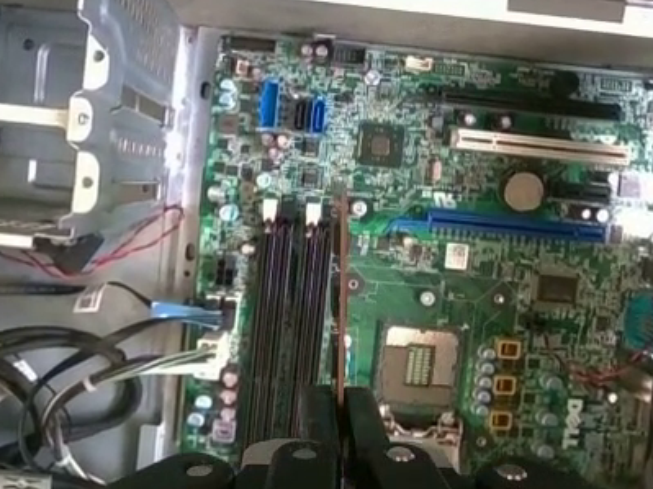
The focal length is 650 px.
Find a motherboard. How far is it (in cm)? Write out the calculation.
Location: (499, 183)
Edge pixels: (200, 242), (648, 285)
Apparent size = sqrt((648 - 200)^2 + (285 - 242)^2) = 450 px
Physical size ≈ 23.4 cm
Distance = focal length * physical size / apparent size = 650 * 23.4 / 450 = 33.8 cm
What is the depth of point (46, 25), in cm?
33.9
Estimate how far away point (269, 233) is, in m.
0.33
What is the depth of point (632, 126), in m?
0.33
